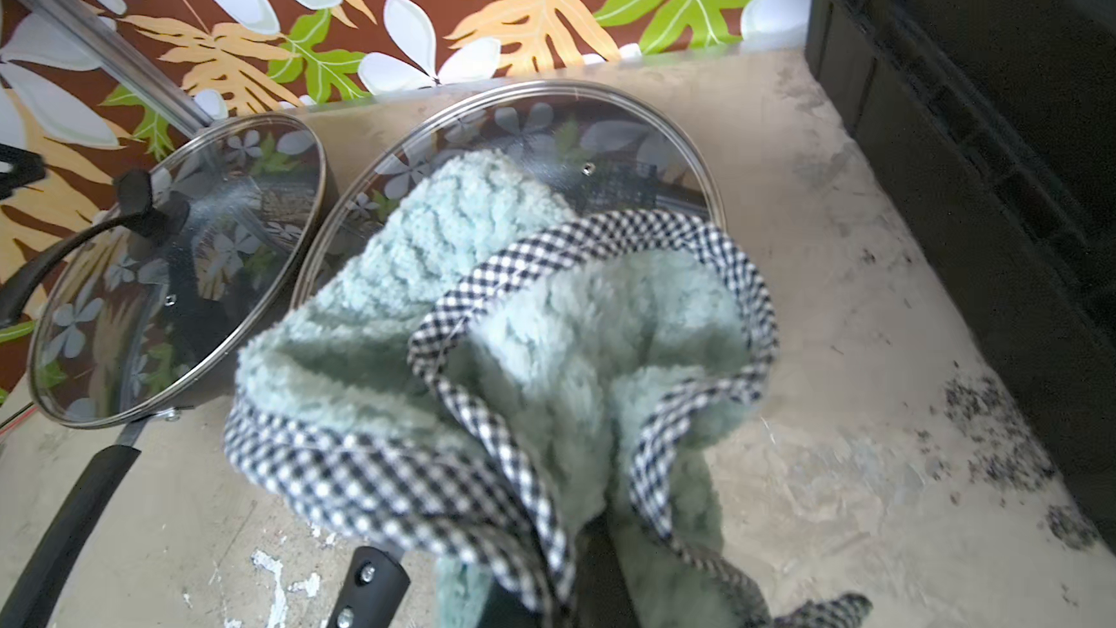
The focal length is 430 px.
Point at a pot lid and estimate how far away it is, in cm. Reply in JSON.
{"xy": [157, 298], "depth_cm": 36.0}
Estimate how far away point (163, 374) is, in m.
0.33
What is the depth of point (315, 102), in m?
0.68
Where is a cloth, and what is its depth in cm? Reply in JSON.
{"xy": [500, 386], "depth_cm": 8.1}
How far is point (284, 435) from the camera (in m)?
0.07
